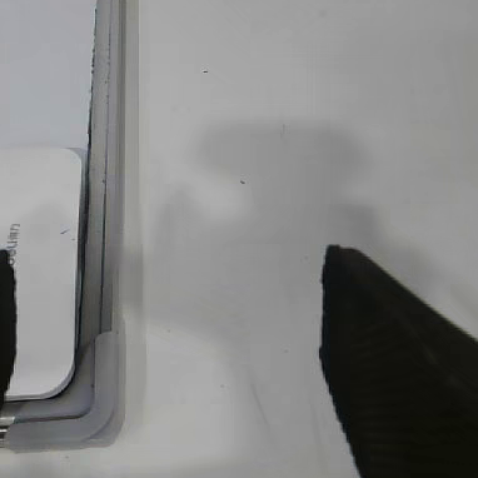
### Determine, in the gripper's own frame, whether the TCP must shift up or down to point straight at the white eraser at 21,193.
It's down.

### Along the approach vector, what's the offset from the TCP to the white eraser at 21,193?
18.3cm forward.

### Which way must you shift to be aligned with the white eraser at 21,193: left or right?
The white eraser at 21,193? left.

